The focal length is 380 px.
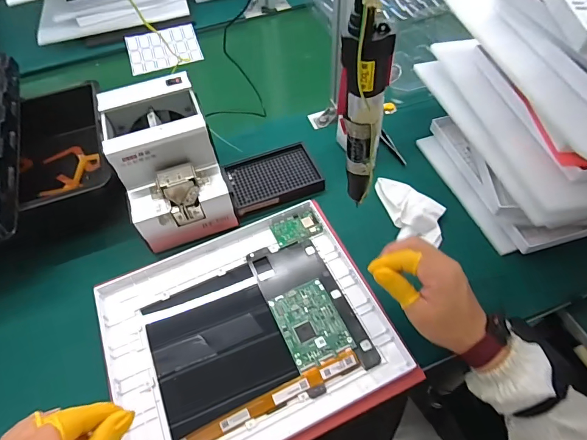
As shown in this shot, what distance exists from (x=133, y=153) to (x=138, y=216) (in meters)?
0.076

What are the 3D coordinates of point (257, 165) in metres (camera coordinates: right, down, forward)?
(-0.057, -0.086, 0.590)

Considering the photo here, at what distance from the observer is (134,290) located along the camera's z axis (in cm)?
47.8

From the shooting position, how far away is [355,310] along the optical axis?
1.488ft

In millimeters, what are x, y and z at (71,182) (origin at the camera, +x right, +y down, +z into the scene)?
(-348, -59, 595)

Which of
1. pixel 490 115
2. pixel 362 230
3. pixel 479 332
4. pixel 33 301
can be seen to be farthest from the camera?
pixel 33 301

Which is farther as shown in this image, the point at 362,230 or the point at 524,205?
the point at 362,230

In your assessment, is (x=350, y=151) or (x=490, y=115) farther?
(x=490, y=115)

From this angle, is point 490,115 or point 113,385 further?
point 490,115

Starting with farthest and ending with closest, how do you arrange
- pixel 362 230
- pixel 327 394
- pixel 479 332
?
1. pixel 362 230
2. pixel 327 394
3. pixel 479 332

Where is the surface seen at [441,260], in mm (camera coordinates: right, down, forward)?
(144, 39, 367)

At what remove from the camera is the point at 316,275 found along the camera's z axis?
0.482 m

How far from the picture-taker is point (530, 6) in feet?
1.365

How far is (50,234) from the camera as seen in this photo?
2.312 ft

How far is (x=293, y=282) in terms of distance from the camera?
479mm

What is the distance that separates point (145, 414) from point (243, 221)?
0.850 feet

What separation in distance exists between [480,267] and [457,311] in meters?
0.158

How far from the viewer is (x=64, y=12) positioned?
0.795m

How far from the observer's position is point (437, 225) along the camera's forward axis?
51.0cm

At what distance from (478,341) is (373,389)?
0.120m

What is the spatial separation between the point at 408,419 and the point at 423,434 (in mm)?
29

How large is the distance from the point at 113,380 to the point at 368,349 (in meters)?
0.284

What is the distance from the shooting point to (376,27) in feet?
0.991
